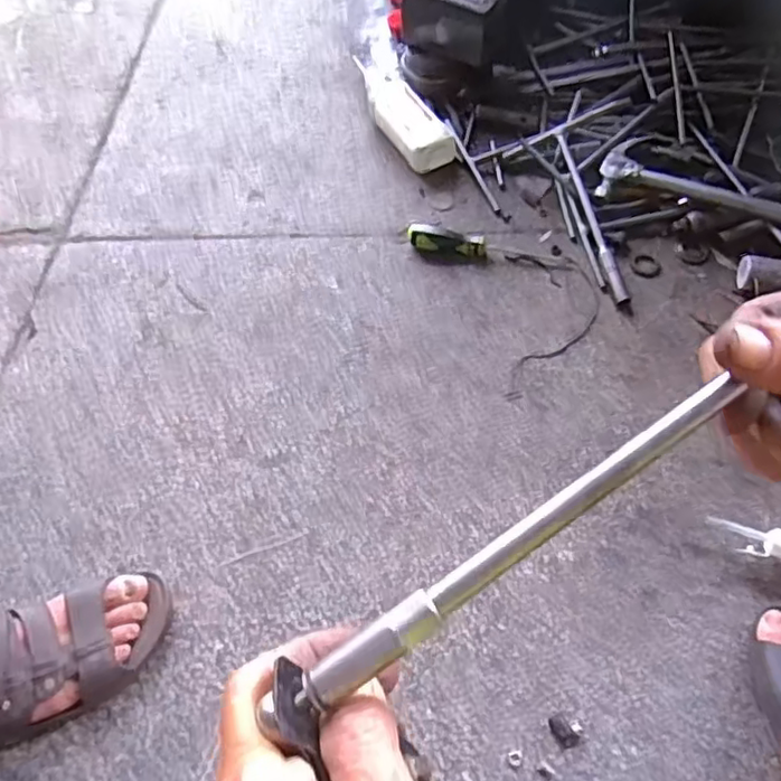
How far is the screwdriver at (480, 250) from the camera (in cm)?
93.8
